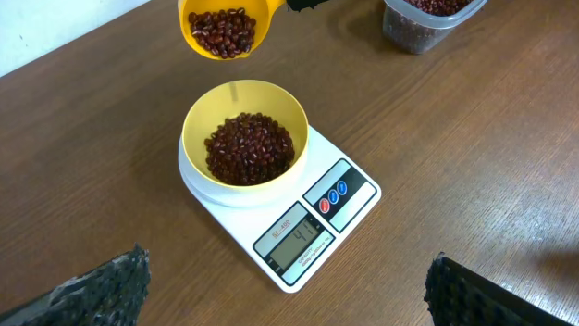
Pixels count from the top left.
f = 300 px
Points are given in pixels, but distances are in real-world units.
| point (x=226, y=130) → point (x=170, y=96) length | 13 centimetres |
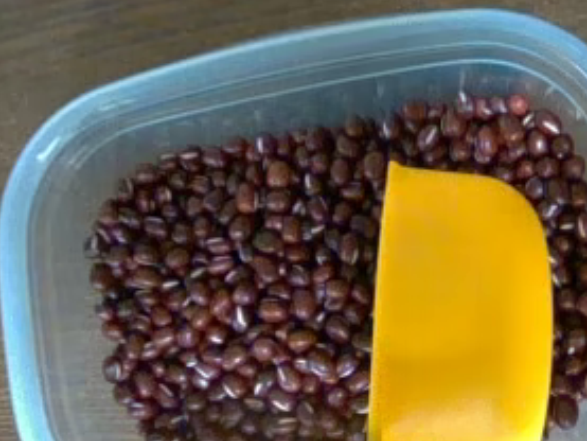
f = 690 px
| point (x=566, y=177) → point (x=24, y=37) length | 21 centimetres |
